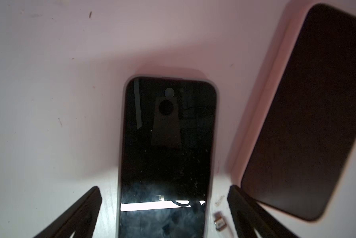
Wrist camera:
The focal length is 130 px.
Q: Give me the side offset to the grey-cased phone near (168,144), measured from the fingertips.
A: 4 mm right.
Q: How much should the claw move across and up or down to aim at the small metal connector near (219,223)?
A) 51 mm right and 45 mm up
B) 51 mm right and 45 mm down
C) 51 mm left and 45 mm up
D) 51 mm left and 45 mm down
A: B) 51 mm right and 45 mm down
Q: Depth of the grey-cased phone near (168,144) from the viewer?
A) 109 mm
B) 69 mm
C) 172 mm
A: A) 109 mm
